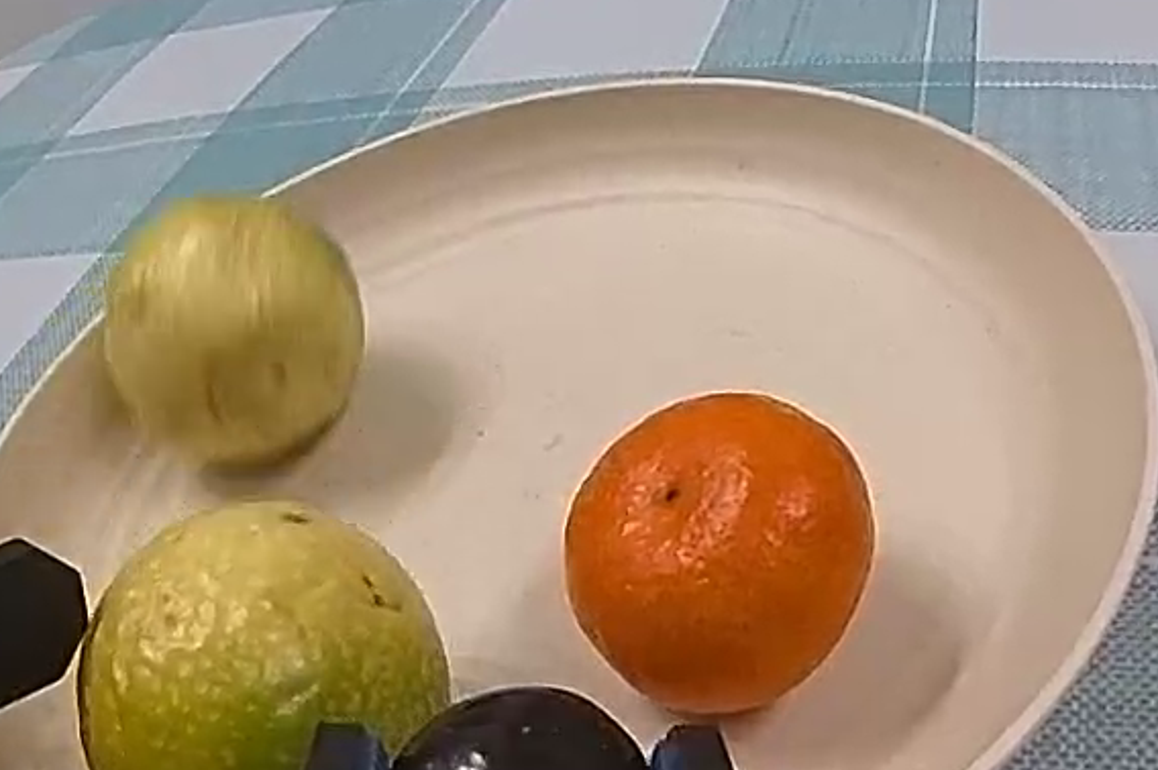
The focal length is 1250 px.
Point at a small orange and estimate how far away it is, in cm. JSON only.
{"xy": [722, 553], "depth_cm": 14.5}
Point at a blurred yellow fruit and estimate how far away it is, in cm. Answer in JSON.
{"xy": [237, 331], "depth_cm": 20.4}
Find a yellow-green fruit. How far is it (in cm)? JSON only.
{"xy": [249, 654], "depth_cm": 13.6}
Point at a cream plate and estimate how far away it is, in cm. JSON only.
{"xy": [824, 200], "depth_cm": 23.3}
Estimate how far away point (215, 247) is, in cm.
20.6
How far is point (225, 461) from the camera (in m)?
0.235
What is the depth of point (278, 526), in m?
0.151
